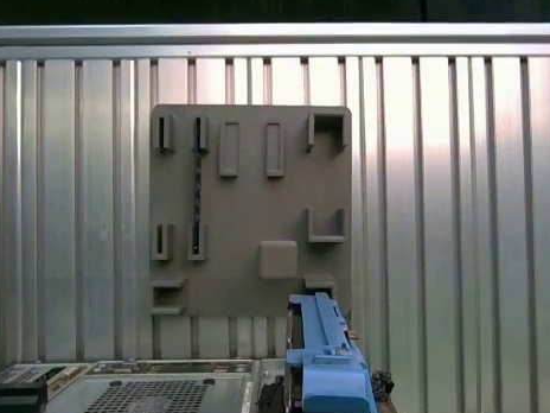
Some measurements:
How far does the camera sit from point [266, 199]?

481 millimeters

Distance of point [120, 207] from the lens?

493 millimeters

Camera distance of point [121, 411]?

357 millimeters

Is the camera more than 700 millimeters away from point [504, 30]? True or false?

false

Estimate the distance that separates point [410, 400] and point [504, 30].

409 millimeters

